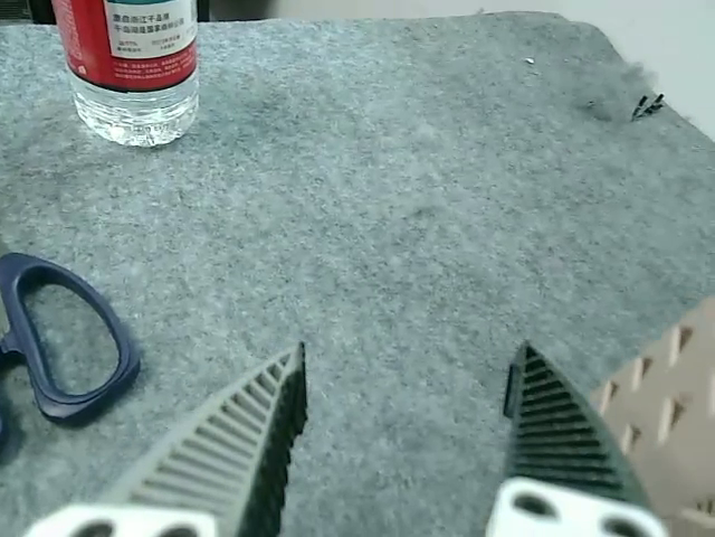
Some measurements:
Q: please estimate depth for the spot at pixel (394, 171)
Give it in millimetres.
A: about 304 mm
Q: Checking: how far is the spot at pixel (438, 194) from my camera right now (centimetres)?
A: about 30.0 cm
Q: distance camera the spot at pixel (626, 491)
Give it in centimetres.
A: about 8.1 cm
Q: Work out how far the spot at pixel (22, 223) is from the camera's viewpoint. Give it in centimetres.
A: about 23.6 cm
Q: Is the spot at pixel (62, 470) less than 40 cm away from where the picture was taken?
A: yes
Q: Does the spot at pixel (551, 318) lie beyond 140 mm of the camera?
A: yes
